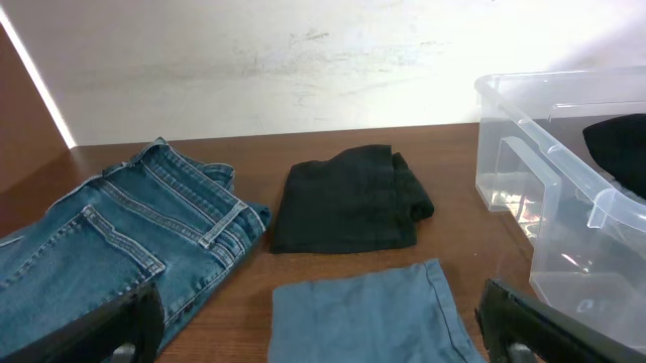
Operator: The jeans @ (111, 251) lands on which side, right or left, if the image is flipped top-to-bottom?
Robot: Left
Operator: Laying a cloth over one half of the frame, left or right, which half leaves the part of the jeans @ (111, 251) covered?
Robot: Left
